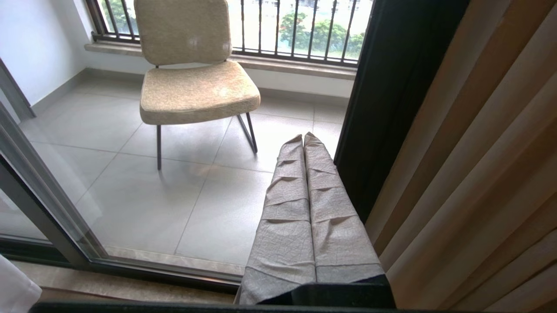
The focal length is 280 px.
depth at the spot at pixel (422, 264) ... 497mm.
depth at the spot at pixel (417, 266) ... 507mm.
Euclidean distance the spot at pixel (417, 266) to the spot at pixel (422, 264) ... 13mm.
